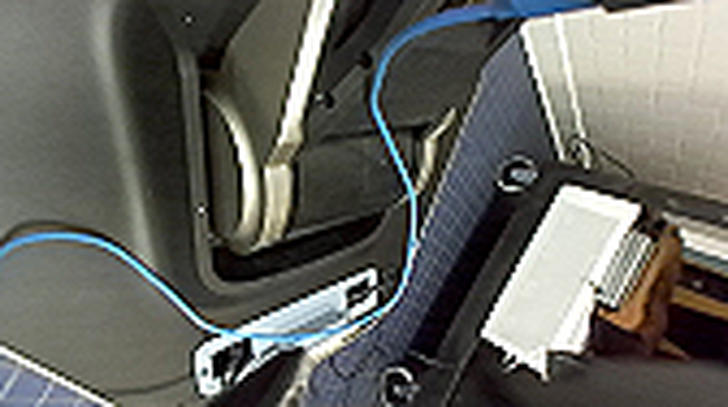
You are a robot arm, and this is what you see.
Question: Tell me if the spot at pixel (75, 248) is farther away than the spot at pixel (444, 244).
[A] No [B] Yes
Answer: [A] No

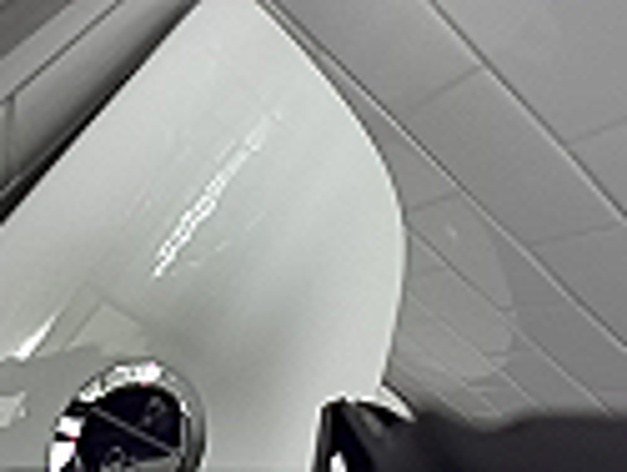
Question: Tell me if the spot at pixel (609, 404) is farther away than the spot at pixel (594, 183).
[A] No [B] Yes
Answer: [B] Yes

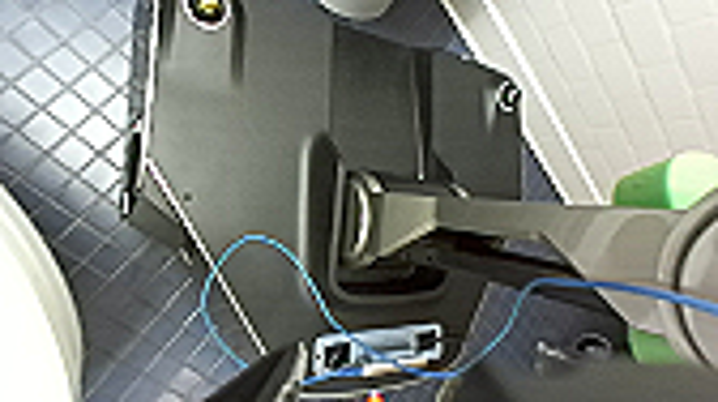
Question: Tell me if the spot at pixel (113, 237) is farther away than the spot at pixel (617, 134).
[A] Yes [B] No
Answer: [B] No

